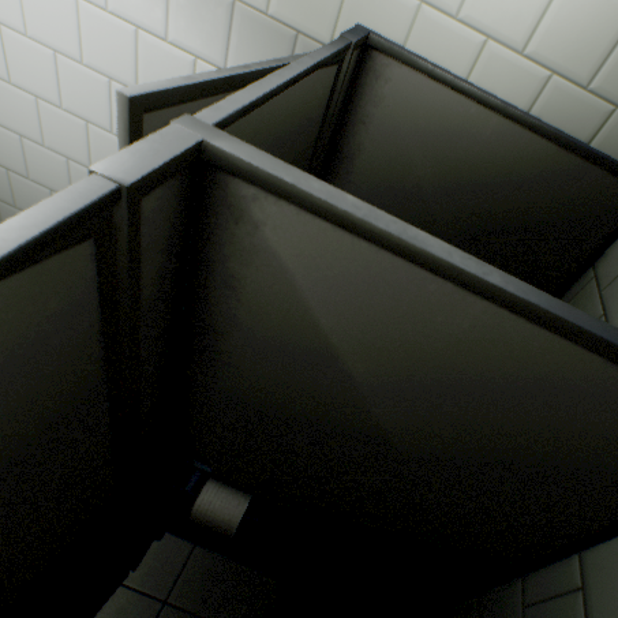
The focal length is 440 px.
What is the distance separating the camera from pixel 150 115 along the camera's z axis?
2.81 feet

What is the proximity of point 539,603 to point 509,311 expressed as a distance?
3.17 feet

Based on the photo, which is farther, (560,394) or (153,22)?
(153,22)

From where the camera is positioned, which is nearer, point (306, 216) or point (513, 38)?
point (306, 216)

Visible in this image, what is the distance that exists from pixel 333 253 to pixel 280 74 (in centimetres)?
49

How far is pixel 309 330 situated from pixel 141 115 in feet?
1.58

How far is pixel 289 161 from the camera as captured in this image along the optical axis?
1.47 m

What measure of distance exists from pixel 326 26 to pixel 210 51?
19.3 inches

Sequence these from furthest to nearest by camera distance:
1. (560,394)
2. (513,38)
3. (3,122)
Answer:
(3,122), (513,38), (560,394)

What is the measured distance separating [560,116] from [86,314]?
163 cm

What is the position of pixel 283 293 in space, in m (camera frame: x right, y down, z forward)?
(-0.04, -0.03, 0.85)

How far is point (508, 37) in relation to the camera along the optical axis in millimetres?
1442

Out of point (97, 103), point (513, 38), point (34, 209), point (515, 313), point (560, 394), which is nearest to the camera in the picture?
point (34, 209)

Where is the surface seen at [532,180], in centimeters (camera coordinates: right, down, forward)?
(84, -47, 157)

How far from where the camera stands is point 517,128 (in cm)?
149

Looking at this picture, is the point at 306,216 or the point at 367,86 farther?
the point at 367,86

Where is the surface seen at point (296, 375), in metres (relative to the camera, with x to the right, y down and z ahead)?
(-0.02, 0.15, 0.99)

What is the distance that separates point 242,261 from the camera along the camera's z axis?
837mm

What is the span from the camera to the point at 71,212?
20.6 inches

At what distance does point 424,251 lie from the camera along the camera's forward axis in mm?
682

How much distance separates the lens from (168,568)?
1.99 m

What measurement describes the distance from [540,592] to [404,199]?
1446mm

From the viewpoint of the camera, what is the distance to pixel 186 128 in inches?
28.1
